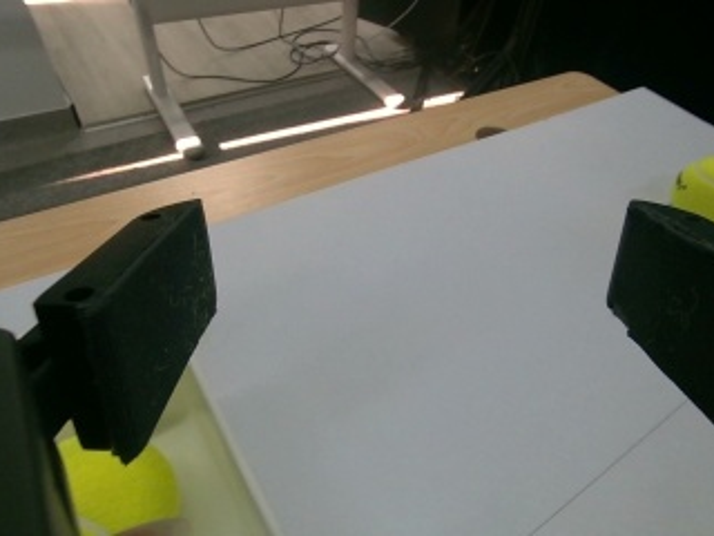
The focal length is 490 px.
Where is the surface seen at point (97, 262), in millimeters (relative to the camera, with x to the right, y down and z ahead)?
(-40, -1, 76)

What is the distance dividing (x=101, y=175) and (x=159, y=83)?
16.85 inches

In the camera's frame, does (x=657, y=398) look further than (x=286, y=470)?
Yes

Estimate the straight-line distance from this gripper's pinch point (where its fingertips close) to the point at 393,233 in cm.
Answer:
29.1

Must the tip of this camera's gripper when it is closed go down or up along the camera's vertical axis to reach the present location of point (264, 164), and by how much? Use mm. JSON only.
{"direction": "up", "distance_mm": 99}

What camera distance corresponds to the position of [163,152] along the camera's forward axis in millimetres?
1574

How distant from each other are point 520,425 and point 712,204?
0.904 feet

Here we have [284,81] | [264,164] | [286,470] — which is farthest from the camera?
[284,81]

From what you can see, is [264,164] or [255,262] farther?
[264,164]

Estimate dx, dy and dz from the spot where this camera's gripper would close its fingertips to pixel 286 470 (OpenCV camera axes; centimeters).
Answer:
(-4.8, 11.4, 15.5)

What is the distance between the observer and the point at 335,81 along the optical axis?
6.533 feet

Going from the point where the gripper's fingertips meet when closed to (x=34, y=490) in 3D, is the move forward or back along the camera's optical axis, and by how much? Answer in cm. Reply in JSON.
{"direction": "back", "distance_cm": 6.2}

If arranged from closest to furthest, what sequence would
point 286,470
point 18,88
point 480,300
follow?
point 286,470
point 480,300
point 18,88

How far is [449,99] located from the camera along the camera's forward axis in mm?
1855

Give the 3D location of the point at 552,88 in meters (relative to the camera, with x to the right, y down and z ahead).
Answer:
(0.268, -0.247, 0.650)

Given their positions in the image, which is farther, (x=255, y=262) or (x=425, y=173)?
(x=425, y=173)

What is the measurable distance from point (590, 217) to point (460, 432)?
25.3 cm

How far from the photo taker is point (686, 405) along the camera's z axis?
30.5 centimetres

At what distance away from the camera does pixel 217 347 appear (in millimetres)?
315

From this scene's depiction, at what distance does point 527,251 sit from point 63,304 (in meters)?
0.37

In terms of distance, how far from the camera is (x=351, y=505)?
251 mm

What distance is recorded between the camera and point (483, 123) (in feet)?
1.88

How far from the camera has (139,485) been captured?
7.82 inches

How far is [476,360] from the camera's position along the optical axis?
31.7 cm

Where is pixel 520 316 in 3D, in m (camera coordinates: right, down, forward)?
(0.119, 0.035, 0.345)

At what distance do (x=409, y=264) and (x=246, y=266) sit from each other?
122 millimetres

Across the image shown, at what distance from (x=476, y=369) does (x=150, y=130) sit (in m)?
1.63
